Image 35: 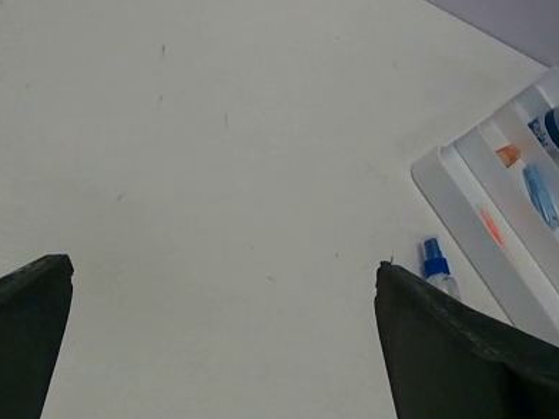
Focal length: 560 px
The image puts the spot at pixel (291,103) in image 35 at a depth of 567 mm.
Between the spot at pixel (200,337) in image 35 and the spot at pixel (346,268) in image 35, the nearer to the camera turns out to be the spot at pixel (200,337) in image 35.
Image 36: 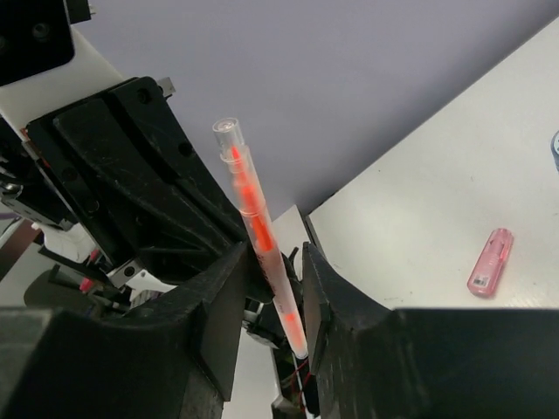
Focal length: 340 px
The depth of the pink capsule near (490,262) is 381 mm.
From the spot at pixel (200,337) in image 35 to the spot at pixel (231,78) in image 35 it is 251 mm.
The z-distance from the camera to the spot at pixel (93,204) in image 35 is 420 mm.
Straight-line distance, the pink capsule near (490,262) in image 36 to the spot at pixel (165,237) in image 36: 358 mm.
